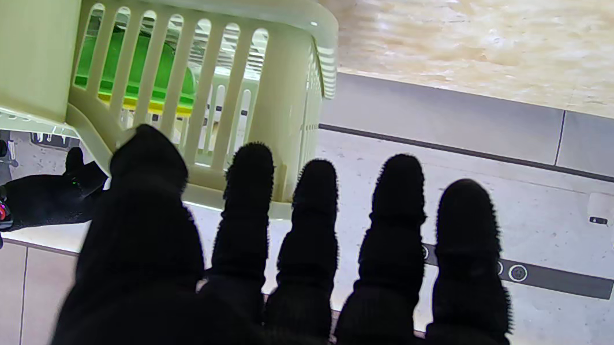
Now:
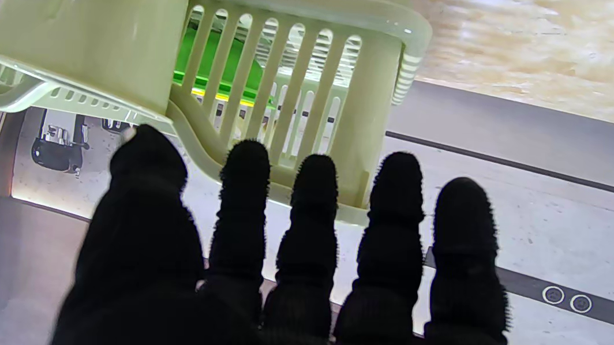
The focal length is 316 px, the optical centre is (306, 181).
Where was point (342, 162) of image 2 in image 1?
hidden
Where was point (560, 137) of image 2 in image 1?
[487, 120]
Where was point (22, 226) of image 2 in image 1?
out of view
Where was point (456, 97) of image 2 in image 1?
[391, 89]
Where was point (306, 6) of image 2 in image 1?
[208, 0]
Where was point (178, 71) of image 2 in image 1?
[80, 74]
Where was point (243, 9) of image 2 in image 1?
[146, 6]
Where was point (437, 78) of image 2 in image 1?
[370, 71]
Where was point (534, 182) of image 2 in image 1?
[468, 163]
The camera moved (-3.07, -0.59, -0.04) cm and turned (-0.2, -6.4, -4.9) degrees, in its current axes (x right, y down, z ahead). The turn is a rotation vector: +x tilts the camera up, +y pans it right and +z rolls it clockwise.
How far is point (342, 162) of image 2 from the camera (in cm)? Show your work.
Match in image 1: hidden, so can't triangulate
Estimated depth ≈ 21.5 cm
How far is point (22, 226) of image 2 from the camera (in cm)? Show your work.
Match in image 1: out of view, so can't triangulate
Estimated depth ≈ 73.2 cm
